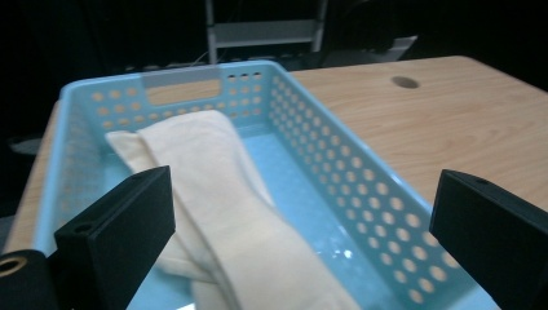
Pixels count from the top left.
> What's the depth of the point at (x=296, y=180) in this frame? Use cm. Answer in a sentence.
The range from the camera to the point at (x=296, y=180) is 29.8 centimeters.
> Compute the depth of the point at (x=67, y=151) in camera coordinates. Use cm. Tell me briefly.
The point at (x=67, y=151) sits 19.8 centimeters from the camera.
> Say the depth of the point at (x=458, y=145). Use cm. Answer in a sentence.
Looking through the camera, the point at (x=458, y=145) is about 37.2 centimeters away.
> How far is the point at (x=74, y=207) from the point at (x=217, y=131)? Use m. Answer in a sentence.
The vector from the point at (x=74, y=207) to the point at (x=217, y=131) has a length of 0.138 meters.
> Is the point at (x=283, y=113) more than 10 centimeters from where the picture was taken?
yes
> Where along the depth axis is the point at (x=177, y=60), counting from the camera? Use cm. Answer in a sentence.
The camera sees the point at (x=177, y=60) at a depth of 187.6 centimeters.
